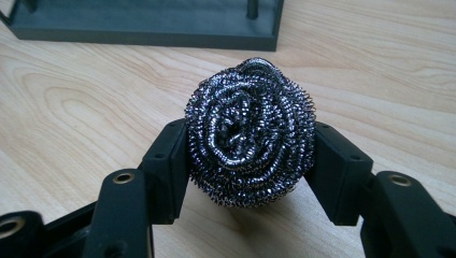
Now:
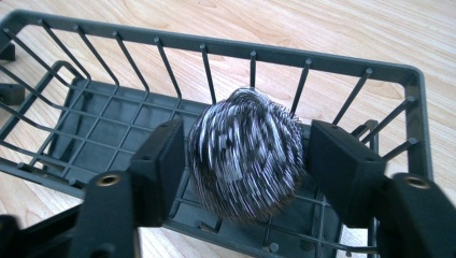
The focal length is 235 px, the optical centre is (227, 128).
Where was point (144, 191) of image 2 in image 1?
on the gripper
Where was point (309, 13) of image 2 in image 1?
out of view
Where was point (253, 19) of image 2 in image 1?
out of view
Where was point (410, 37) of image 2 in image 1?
out of view
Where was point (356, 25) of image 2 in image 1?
out of view
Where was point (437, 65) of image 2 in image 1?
out of view
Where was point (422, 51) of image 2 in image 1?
out of view
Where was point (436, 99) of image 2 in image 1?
out of view
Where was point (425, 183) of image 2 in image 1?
on the gripper
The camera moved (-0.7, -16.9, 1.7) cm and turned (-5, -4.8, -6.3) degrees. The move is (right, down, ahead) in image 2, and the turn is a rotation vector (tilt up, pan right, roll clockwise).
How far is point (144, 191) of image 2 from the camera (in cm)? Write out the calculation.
Match in image 1: it moves with the camera, so can't triangulate
Depth by eye ≈ 6.9 cm
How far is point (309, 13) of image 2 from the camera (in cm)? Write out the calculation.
Match in image 1: out of view, so can't triangulate
Depth by eye ≈ 27.5 cm
